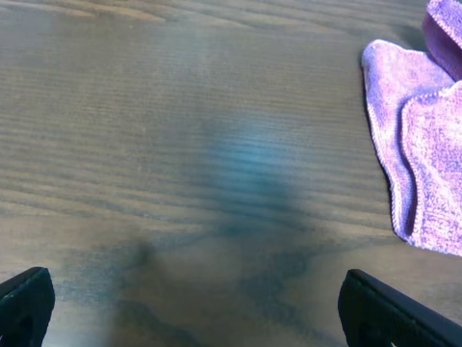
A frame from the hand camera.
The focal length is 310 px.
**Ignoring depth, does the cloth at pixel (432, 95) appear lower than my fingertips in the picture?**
no

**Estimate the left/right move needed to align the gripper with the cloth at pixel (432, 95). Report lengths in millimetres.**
181 mm right

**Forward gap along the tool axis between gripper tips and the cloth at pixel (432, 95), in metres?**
about 0.165 m

